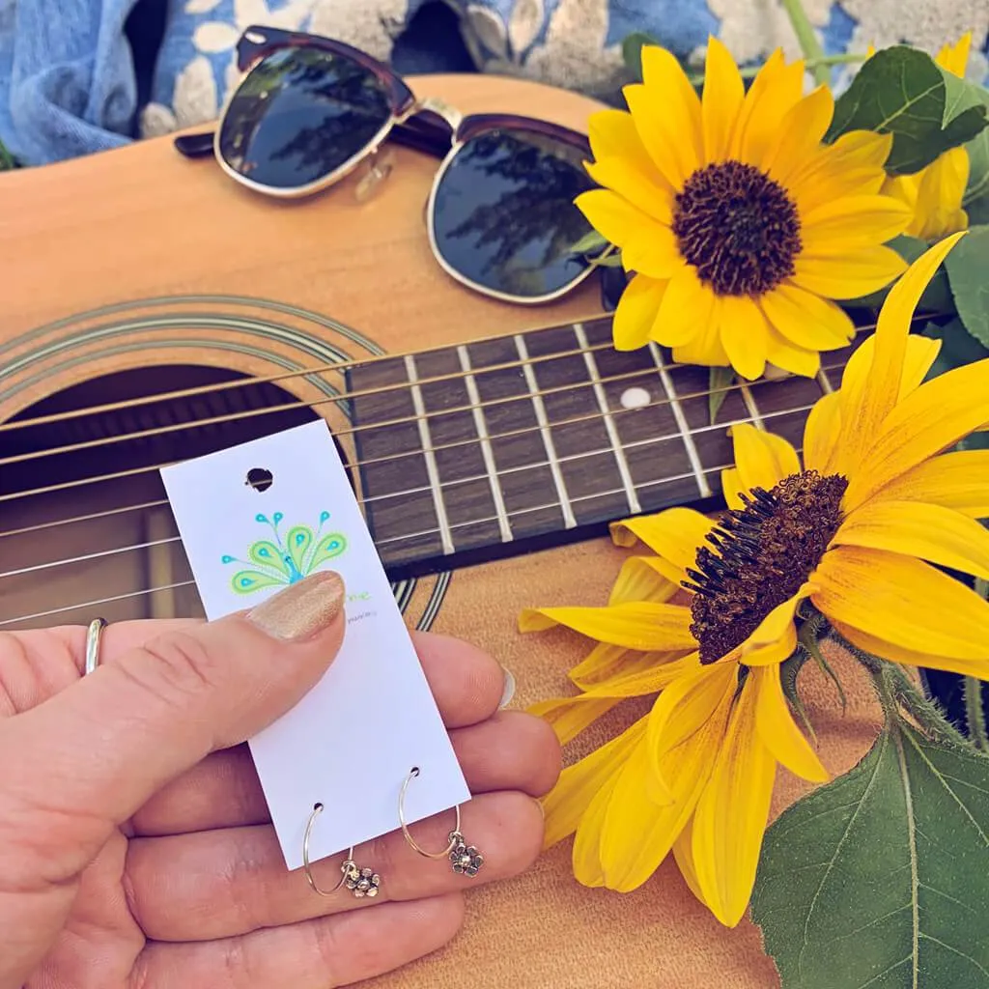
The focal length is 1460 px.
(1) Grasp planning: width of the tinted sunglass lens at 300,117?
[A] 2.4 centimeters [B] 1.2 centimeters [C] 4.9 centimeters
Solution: C
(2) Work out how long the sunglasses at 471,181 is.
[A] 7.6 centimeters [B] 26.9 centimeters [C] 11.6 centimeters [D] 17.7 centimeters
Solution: C
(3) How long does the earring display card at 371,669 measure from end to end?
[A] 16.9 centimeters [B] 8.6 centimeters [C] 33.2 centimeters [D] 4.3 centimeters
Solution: B
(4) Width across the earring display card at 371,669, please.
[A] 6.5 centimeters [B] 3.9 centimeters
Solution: B
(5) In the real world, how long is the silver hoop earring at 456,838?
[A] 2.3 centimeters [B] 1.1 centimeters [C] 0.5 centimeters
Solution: A
